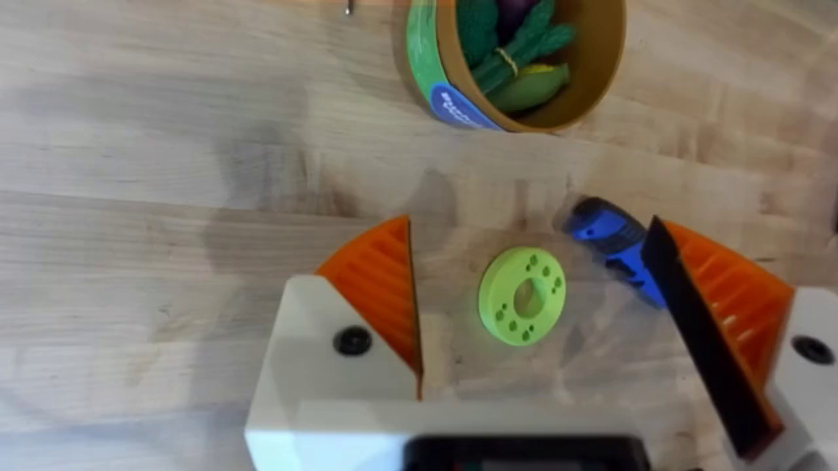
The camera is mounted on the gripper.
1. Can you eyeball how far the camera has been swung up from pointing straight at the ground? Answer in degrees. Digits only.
27
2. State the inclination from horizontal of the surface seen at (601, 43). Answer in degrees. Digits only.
76
